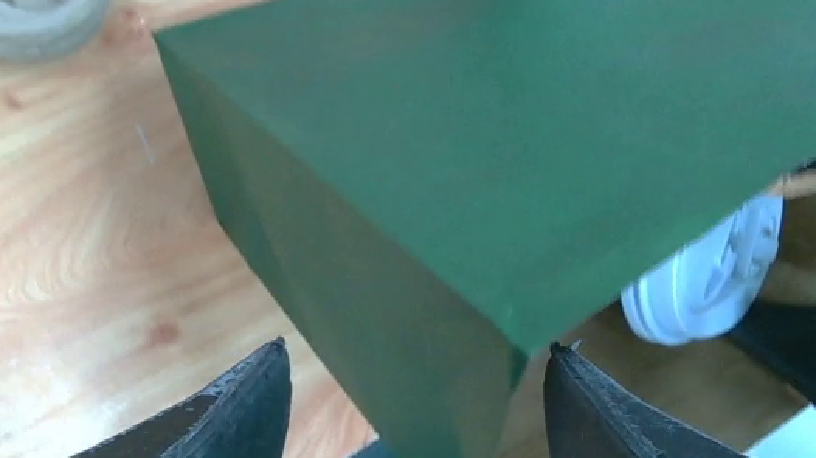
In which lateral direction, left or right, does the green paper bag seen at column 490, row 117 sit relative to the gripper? Hmm, right.
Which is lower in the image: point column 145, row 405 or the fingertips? In the image, point column 145, row 405 appears lower than the fingertips.
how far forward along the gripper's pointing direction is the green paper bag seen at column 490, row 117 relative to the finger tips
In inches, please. Around 2.5 inches to go.
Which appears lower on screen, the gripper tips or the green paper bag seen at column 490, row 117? In the image, the gripper tips appear lower than the green paper bag seen at column 490, row 117.
